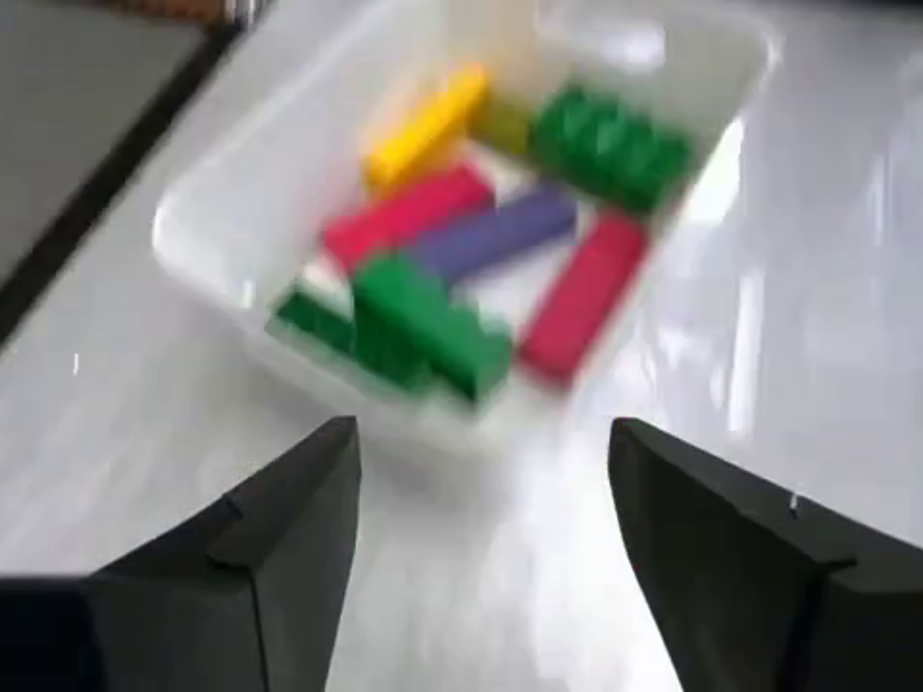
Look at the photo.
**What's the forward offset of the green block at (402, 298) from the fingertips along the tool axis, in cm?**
12.5 cm

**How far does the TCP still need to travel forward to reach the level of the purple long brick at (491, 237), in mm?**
169 mm

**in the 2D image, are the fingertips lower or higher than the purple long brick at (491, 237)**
Lower

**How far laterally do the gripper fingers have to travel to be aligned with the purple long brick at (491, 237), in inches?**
0.8 in right

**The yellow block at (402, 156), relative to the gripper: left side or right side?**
Left

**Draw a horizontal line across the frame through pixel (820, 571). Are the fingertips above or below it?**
Above

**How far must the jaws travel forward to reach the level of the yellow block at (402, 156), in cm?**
19.9 cm

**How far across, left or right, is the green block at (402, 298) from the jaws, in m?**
0.016 m left

